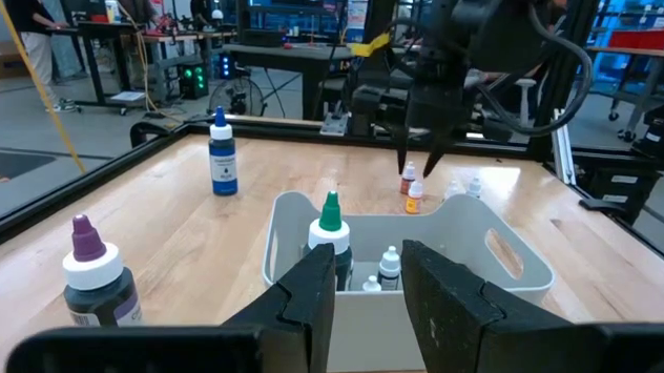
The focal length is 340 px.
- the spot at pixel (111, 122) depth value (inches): 132.5
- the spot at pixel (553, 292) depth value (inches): 12.5
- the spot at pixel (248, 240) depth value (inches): 14.7
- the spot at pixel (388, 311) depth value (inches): 8.3
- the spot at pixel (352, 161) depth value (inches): 24.0
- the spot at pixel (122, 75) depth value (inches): 141.8
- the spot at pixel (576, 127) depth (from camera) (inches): 138.1
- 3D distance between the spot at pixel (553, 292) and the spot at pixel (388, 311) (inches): 8.1
